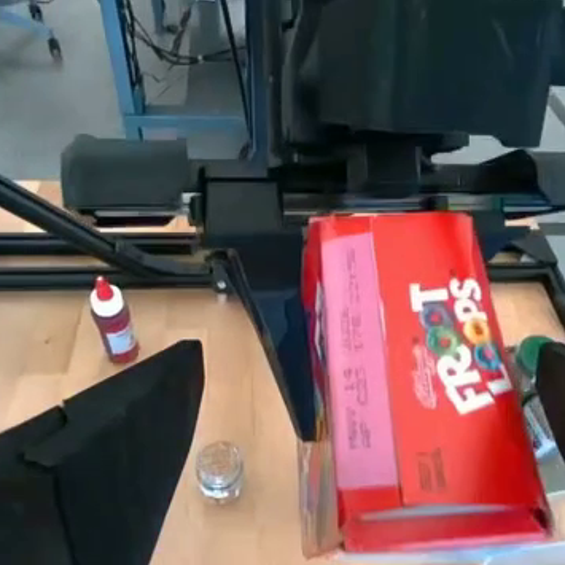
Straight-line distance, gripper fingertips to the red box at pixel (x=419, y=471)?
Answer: ~0.02 meters
